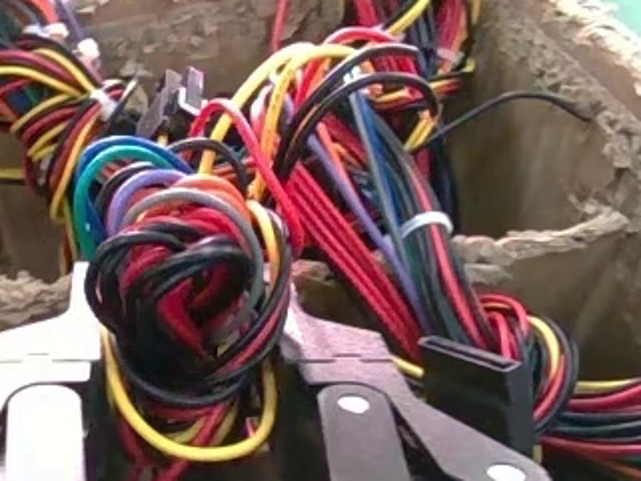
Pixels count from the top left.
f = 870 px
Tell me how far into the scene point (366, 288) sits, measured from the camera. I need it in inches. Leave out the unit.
7.3
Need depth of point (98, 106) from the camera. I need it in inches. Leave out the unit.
8.7
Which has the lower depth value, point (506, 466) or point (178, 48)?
point (506, 466)
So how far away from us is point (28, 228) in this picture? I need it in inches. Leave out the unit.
10.5
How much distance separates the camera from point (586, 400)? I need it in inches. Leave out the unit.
7.4
